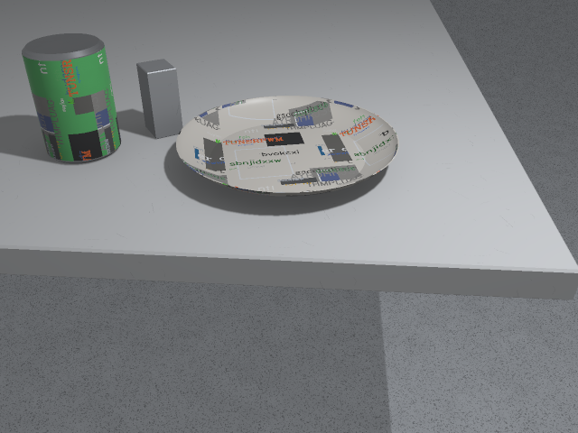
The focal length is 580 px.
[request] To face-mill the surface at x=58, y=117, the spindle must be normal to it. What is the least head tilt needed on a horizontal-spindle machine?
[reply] Around 0 degrees.
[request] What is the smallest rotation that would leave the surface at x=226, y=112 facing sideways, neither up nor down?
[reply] Around 51 degrees.
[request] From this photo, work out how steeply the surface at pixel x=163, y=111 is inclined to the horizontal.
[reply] Around 90 degrees.
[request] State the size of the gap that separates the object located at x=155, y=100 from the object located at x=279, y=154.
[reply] Around 2.1 centimetres.
